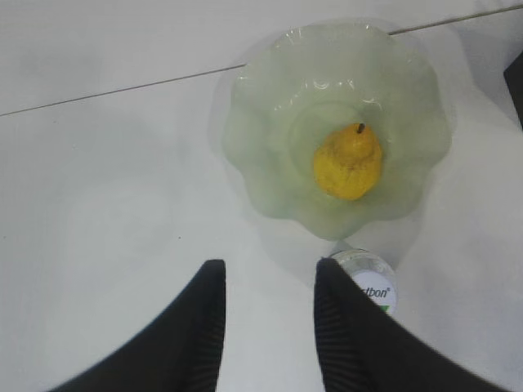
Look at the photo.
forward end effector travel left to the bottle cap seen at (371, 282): 10.3 cm
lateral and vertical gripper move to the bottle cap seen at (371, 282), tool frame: right: 6.3 cm, down: 6.9 cm
